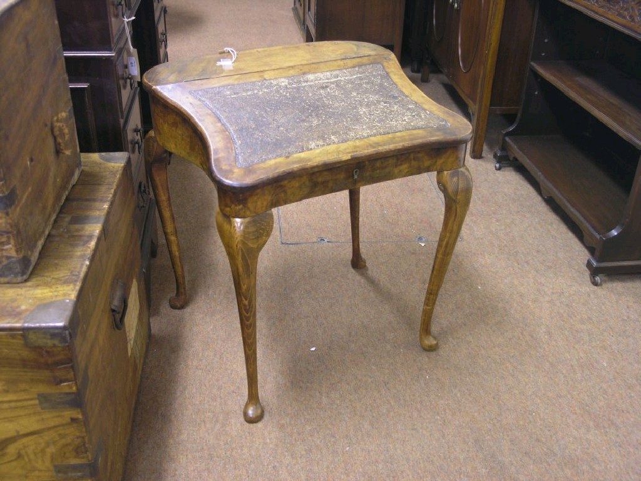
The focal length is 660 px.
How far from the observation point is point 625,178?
92.3 inches

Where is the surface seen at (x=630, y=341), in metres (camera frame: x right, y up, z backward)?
(0.84, -0.27, -1.78)

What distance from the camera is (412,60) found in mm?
3568

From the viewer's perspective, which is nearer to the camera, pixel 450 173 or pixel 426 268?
pixel 450 173

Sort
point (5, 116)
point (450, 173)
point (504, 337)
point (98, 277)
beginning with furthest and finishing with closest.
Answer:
point (504, 337)
point (450, 173)
point (98, 277)
point (5, 116)

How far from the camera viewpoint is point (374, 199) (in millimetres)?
2406

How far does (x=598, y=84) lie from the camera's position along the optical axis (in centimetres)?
226

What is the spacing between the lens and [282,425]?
1.51 metres

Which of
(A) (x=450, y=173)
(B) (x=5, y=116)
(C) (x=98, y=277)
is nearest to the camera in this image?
(B) (x=5, y=116)

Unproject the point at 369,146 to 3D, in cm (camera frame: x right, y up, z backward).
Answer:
(10, 18, -128)

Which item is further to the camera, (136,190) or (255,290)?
(136,190)

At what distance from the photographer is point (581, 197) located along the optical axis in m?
2.20

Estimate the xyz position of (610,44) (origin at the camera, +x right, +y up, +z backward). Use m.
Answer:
(1.07, 0.72, -2.44)

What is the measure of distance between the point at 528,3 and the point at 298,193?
5.88 ft

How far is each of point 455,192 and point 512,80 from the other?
4.79 ft

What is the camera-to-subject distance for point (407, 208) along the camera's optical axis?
7.72 feet

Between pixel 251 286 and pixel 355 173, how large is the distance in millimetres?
309

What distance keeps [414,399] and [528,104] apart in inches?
57.1

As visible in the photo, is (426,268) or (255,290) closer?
(255,290)

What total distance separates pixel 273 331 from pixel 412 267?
1.69ft

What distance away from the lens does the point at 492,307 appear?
1.88 m

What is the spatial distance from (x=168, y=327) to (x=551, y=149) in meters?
1.60

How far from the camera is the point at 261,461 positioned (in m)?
1.43
